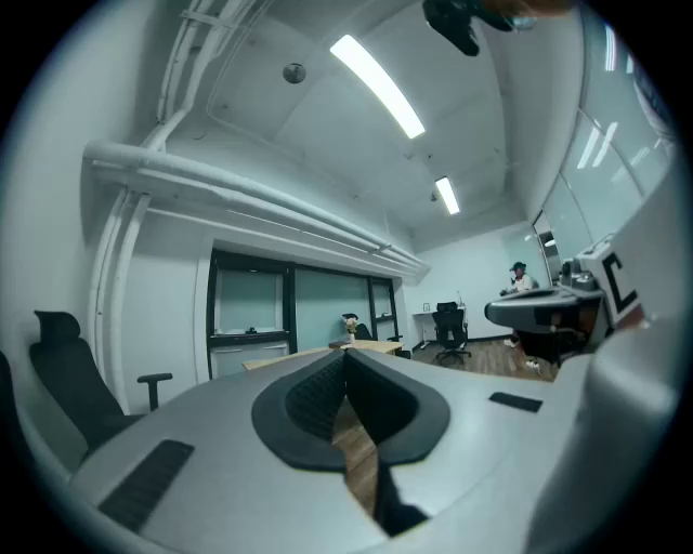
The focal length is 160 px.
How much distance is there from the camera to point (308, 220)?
1523 millimetres

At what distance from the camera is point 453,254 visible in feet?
12.140

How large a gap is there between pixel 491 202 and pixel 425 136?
274.9cm

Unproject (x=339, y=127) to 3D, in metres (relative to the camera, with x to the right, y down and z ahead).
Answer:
(-0.072, -1.784, 1.582)

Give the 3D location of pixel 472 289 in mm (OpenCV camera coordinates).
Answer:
(3011, 367, 3291)

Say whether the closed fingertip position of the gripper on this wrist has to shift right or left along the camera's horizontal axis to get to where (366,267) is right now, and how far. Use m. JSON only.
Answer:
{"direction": "right", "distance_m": 0.344}

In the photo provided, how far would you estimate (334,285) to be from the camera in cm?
251.8

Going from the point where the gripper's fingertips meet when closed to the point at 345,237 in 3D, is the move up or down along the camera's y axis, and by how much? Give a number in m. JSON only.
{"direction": "up", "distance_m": 0.490}

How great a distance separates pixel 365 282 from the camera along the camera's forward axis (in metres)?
3.130

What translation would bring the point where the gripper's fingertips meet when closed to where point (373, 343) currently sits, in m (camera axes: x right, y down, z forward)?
(0.297, 0.719, 1.602)

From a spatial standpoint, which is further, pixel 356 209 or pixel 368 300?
pixel 368 300

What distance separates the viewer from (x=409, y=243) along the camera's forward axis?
4.224 metres

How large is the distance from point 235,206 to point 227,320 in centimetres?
108.3

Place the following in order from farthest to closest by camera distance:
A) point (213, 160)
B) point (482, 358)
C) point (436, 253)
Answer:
point (436, 253) → point (482, 358) → point (213, 160)

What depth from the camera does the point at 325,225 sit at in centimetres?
168.4

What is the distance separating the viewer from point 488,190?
278.9 centimetres

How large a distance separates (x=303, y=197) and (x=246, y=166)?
74.0 cm

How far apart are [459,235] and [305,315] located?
405.4 centimetres

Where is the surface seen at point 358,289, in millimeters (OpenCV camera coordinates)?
(245, 281, 2939)

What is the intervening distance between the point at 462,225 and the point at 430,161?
2.157 meters

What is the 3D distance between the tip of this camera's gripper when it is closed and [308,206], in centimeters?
138.7

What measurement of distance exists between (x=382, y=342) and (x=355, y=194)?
7.959 feet

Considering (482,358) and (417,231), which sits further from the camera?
(417,231)

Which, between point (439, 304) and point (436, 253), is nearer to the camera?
point (439, 304)

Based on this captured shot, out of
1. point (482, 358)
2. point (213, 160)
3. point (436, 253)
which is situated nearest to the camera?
point (213, 160)

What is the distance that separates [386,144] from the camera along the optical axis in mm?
1863

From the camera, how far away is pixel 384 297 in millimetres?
3546
